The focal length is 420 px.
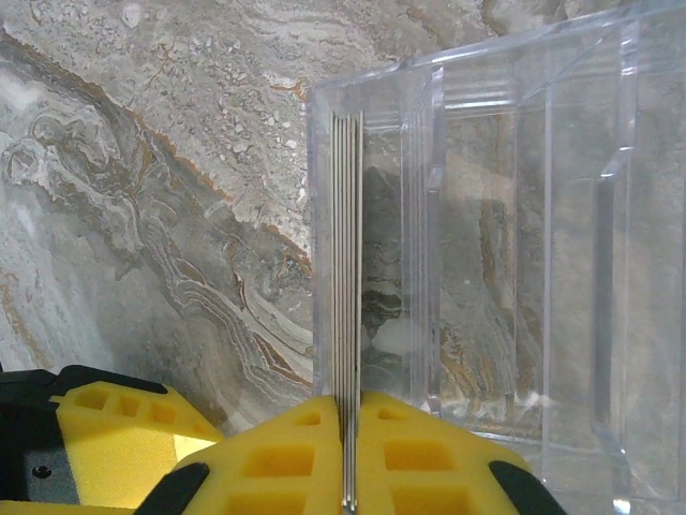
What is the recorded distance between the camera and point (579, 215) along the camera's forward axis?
12.4cm

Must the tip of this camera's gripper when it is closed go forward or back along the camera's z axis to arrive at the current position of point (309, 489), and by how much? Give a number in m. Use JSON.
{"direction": "back", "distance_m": 0.036}

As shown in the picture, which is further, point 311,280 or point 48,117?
point 48,117

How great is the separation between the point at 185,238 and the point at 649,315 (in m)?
0.17

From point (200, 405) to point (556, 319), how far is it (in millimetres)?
143

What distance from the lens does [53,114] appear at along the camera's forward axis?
0.662 feet

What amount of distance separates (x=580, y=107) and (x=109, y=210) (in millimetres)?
192

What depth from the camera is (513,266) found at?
131 millimetres

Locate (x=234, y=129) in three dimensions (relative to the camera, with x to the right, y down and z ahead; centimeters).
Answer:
(-4.4, -5.1, 16.5)

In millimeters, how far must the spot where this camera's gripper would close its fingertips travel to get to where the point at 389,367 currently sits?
56

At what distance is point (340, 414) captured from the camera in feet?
0.27

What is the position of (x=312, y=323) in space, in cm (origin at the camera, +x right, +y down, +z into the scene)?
(-1.2, 2.5, 15.7)

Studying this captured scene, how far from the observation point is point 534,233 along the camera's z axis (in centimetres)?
12.9

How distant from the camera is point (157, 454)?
153mm

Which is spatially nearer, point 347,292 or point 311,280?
point 347,292

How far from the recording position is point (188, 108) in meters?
0.17

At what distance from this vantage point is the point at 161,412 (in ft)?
0.53

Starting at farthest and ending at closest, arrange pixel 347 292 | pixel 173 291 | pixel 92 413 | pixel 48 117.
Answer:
pixel 48 117
pixel 173 291
pixel 92 413
pixel 347 292

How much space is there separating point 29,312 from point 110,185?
0.286 ft

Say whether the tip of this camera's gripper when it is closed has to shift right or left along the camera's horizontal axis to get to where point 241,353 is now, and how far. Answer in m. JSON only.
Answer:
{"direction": "left", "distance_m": 0.043}

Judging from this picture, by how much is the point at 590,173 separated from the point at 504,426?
0.273 feet

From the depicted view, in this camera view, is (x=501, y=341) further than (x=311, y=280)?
No

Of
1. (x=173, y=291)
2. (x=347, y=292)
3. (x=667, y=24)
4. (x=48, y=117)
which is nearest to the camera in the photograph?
(x=347, y=292)

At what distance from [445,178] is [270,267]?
73 millimetres

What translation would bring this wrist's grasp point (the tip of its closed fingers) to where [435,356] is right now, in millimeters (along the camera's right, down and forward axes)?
(30, -2, 48)

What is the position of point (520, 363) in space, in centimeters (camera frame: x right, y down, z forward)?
(5.6, 3.3, 13.2)

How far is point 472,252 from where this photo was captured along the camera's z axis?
136mm
